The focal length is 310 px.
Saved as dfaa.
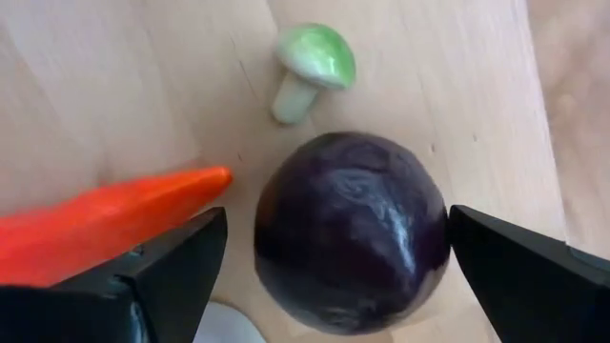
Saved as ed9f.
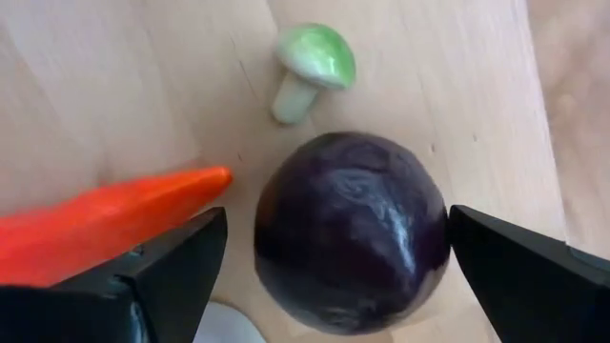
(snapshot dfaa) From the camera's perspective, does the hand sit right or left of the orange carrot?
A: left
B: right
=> B
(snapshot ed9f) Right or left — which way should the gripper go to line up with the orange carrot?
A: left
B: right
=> A
